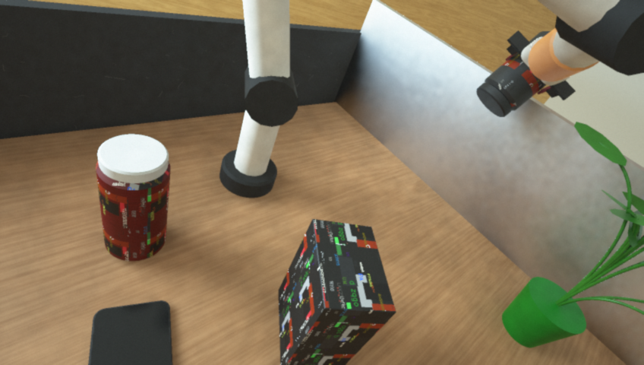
What depth does the camera see the spot at <153, 248> at?
0.419 m
What depth does the camera see the box @ <333, 295> at?
0.303 m
What depth does the camera see the jar @ <134, 195> at?
0.343 m
What depth does the camera see the spot at <159, 206> at?
0.378 m
